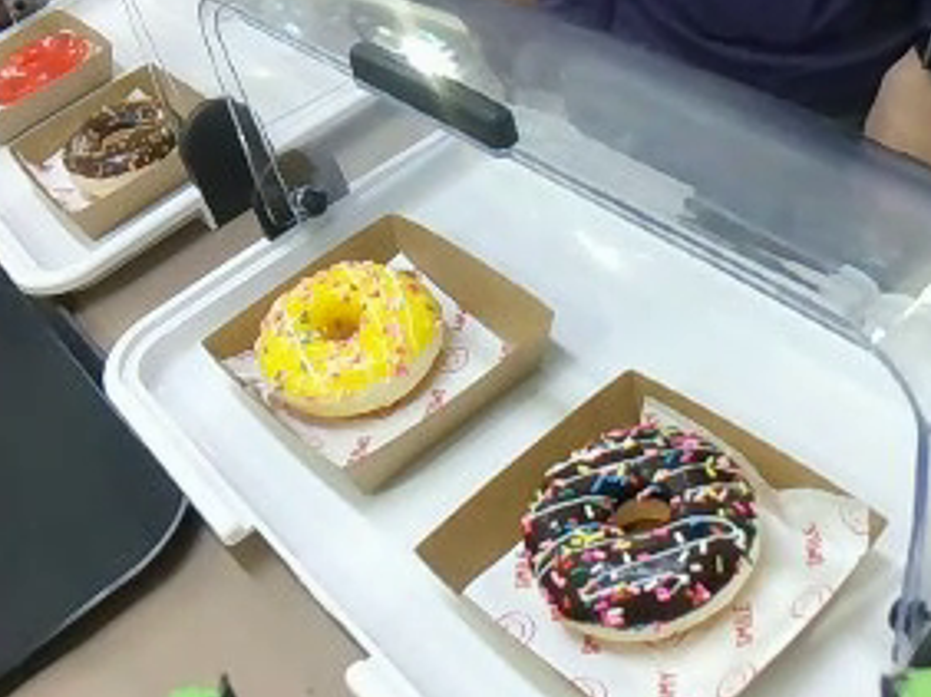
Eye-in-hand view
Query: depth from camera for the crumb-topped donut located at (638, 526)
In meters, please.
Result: 0.458 meters
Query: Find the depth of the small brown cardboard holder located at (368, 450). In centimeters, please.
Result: 53.5 centimeters
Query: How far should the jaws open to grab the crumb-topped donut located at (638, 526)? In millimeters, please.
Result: 91 millimeters
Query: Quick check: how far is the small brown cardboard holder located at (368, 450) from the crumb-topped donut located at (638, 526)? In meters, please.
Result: 0.138 meters
